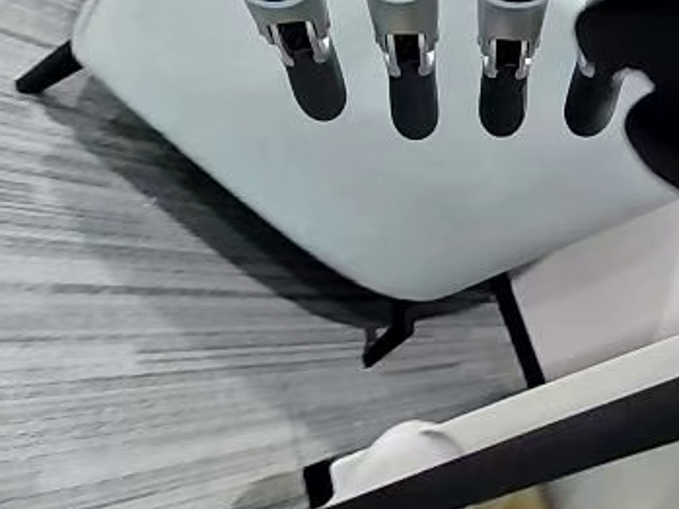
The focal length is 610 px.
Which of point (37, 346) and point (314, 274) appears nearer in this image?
point (37, 346)

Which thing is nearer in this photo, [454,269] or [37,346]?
[37,346]

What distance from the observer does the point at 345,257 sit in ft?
2.63

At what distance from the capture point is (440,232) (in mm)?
726

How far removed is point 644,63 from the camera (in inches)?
2.32

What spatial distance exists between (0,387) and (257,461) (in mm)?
280

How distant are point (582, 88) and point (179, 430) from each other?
2.143ft

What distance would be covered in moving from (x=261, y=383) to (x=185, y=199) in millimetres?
270

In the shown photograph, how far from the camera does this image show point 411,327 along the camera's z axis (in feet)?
3.43

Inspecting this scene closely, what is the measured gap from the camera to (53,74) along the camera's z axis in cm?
78.6

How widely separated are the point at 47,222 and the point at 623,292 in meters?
0.89

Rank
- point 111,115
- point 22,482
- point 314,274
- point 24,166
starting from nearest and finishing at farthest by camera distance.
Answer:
point 22,482
point 24,166
point 111,115
point 314,274

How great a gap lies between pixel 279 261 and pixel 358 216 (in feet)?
0.74

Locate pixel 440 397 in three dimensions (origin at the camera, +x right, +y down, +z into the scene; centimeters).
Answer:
(17.6, 24.9, 104.1)

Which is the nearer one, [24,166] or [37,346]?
[37,346]

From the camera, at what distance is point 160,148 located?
88.3 cm

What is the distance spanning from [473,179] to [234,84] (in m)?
0.27

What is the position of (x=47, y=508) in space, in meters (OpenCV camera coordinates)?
(-0.257, 0.229, 0.606)

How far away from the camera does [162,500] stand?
2.204 ft

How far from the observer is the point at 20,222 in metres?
0.71

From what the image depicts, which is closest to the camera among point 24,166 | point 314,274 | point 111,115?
point 24,166

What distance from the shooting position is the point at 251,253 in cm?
90.6

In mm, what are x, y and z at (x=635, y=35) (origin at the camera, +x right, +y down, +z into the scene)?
(30, -22, 58)
